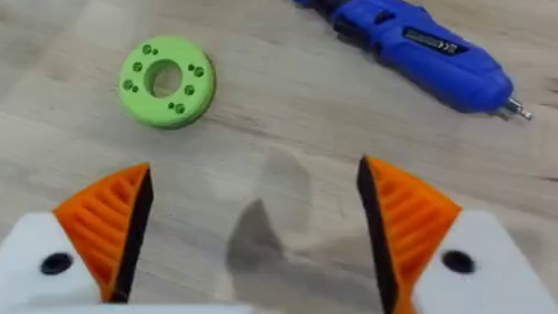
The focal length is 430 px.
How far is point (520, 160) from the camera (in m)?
0.361
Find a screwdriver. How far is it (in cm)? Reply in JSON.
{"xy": [403, 35], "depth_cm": 35.4}
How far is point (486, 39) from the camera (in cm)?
38.5
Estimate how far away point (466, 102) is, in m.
0.347
